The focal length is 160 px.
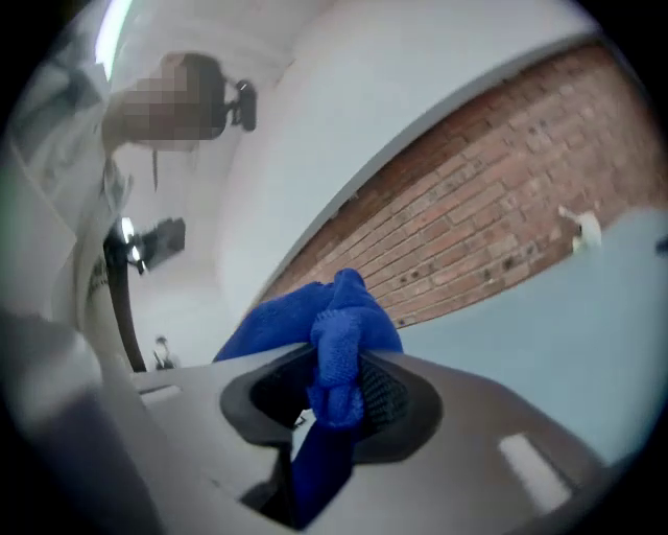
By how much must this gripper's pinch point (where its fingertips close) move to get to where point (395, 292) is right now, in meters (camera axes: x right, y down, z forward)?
(0.286, 0.067, 0.591)

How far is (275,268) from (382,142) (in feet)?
3.38

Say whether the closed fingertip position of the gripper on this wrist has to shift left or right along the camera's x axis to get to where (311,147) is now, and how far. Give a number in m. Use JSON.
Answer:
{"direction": "left", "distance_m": 0.114}

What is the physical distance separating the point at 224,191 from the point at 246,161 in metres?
1.00

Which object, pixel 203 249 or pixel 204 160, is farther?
pixel 203 249

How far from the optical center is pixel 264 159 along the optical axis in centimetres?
105.6

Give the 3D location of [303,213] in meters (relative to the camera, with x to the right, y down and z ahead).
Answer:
(-0.172, -0.287, 0.832)

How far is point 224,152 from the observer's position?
1.51 metres

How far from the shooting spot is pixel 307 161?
0.75m

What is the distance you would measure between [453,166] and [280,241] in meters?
1.02

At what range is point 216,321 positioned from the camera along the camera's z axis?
270.5cm

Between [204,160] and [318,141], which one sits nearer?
[318,141]

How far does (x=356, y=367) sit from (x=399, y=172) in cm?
73.2

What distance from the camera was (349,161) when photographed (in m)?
0.59

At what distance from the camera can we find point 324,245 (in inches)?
37.47

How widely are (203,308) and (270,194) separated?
3.13 meters

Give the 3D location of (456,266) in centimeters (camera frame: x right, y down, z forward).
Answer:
(46.0, 0.3, 51.1)

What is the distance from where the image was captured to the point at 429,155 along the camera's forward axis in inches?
19.49

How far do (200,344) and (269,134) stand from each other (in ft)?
11.30

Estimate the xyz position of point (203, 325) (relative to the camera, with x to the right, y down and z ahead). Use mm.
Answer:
(-2608, 1177, 2493)

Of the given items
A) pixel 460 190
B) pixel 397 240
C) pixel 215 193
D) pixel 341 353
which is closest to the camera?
pixel 341 353

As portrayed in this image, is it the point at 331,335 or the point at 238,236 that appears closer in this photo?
the point at 331,335

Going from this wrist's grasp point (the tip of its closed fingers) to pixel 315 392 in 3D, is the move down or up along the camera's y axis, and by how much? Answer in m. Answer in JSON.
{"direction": "down", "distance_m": 0.030}

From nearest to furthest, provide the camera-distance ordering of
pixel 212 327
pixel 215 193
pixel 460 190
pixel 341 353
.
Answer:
pixel 341 353
pixel 460 190
pixel 215 193
pixel 212 327

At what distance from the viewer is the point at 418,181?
1.807ft

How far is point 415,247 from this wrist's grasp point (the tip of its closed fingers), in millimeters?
620

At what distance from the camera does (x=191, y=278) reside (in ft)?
9.14
